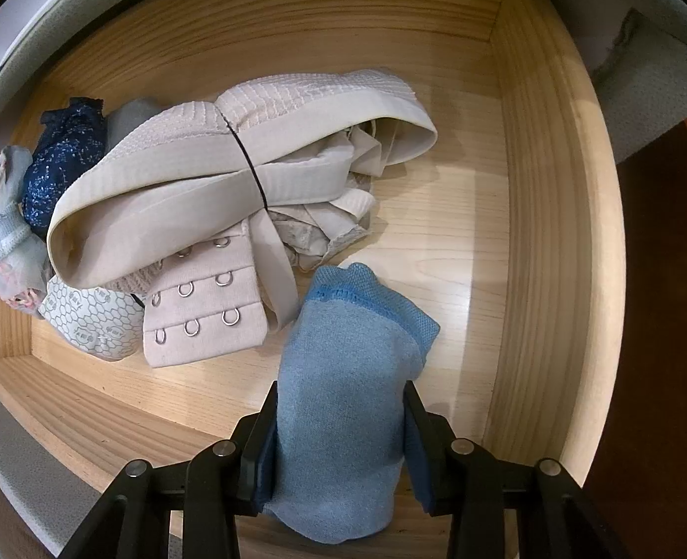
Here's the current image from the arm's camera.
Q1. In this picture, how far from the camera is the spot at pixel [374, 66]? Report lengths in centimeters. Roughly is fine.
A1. Somewhere near 13 centimeters.

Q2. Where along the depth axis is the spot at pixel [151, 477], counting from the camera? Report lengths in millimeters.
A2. I'd estimate 57 millimeters.

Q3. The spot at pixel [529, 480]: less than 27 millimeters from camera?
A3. nope

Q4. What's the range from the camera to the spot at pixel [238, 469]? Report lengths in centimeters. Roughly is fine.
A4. Around 7 centimeters.

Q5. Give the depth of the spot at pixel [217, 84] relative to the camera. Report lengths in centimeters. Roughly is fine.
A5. That's 15 centimeters.

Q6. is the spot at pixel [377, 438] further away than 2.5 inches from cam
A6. yep

